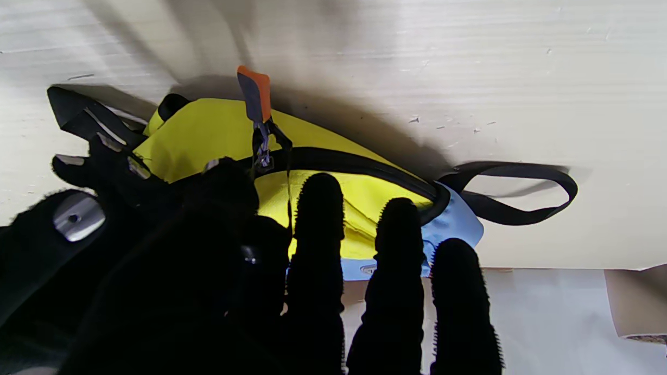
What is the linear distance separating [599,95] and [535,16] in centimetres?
8.9

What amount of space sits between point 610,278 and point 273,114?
863mm

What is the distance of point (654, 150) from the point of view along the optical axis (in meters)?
0.255

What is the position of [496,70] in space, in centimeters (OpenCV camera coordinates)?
(9.8, -7.1, 18.7)

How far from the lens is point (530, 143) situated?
0.252 metres

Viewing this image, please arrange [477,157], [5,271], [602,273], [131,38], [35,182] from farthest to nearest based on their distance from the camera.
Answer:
[602,273] → [35,182] → [477,157] → [131,38] → [5,271]

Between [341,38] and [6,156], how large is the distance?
0.383m

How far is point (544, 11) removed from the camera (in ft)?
0.502

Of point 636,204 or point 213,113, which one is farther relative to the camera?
point 636,204

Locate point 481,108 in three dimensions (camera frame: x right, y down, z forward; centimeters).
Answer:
(10.4, -5.5, 21.7)

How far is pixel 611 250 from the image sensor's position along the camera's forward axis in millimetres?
511

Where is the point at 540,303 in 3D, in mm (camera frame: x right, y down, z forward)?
(465, 262, 684)

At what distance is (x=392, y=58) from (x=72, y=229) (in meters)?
0.178

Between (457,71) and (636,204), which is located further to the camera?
(636,204)

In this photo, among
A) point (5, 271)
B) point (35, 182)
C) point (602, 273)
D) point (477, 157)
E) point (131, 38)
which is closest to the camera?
point (5, 271)

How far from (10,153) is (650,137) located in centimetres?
58.6

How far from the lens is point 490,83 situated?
196 millimetres

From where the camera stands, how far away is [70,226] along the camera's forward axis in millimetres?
101

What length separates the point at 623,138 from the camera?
241mm

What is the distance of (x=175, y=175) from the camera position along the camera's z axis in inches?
7.82

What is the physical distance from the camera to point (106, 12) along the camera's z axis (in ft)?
0.507

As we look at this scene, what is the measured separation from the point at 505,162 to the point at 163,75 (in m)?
0.287

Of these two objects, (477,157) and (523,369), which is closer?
(477,157)
